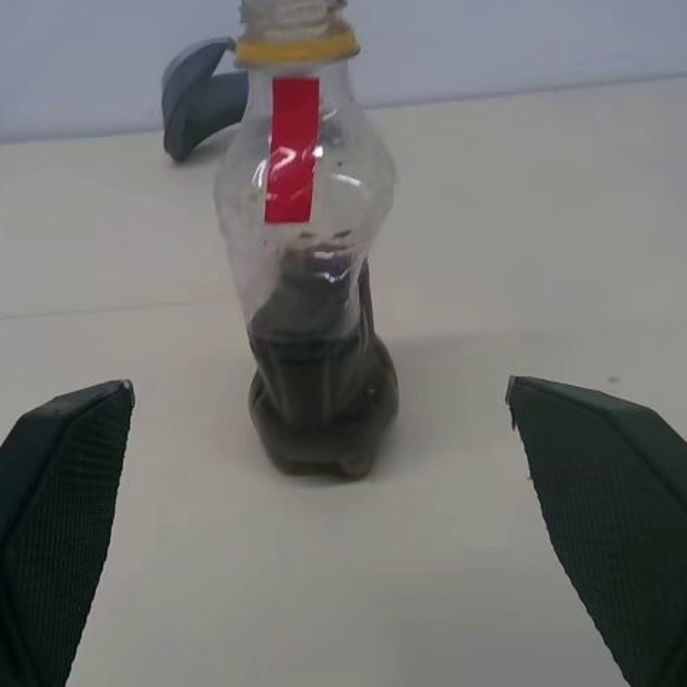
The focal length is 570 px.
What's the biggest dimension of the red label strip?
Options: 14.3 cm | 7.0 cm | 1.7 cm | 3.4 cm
3.4 cm
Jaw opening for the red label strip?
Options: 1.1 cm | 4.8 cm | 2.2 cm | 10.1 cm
1.1 cm
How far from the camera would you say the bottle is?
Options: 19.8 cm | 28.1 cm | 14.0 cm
14.0 cm
